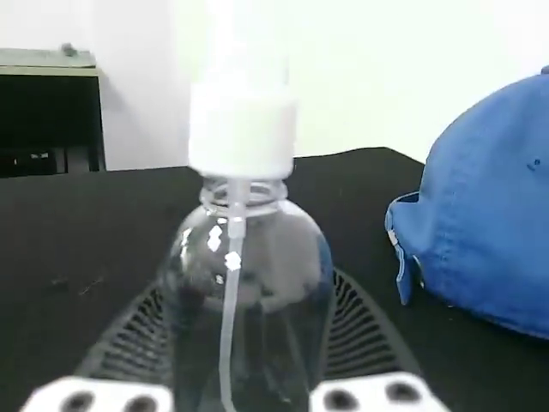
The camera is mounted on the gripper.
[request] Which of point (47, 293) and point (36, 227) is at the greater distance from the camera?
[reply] point (36, 227)
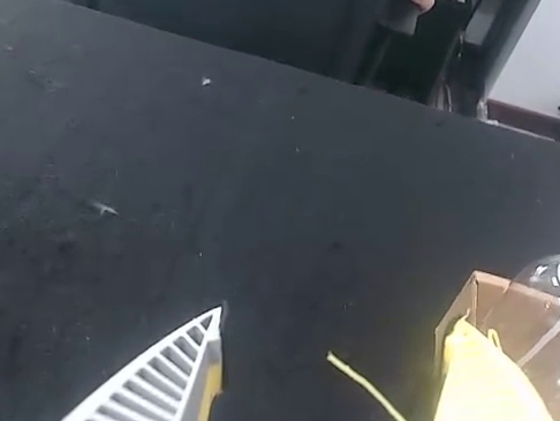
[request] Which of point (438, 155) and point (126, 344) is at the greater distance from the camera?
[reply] point (438, 155)
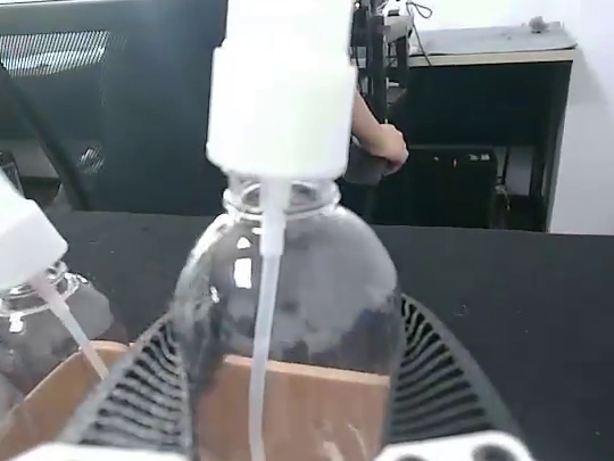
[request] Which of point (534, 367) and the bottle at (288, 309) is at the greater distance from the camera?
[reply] point (534, 367)
